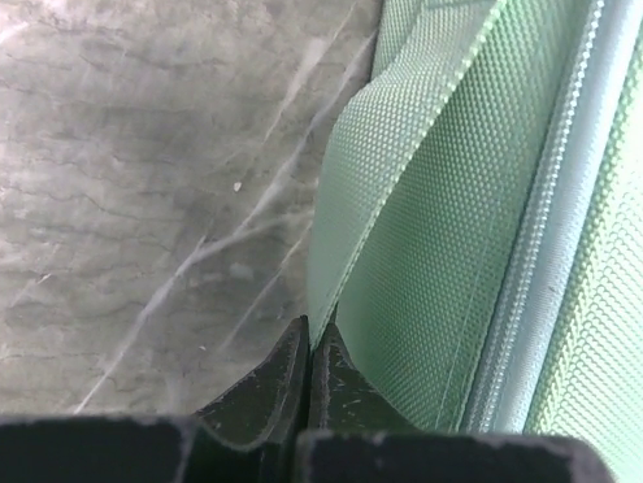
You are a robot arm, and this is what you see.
**If you stretched a string from the spot at (x=261, y=201) straight to the spot at (x=503, y=326), how long would it be? In cm, please. Digits only.**
8.8

**Using depth, how far is the spot at (x=17, y=186) from the spot at (x=448, y=79)? In cm, please. Digits only.**
11.2

**Looking at this photo, what's the depth of the spot at (x=609, y=199)? In cm, please. Digits only.**
10.0

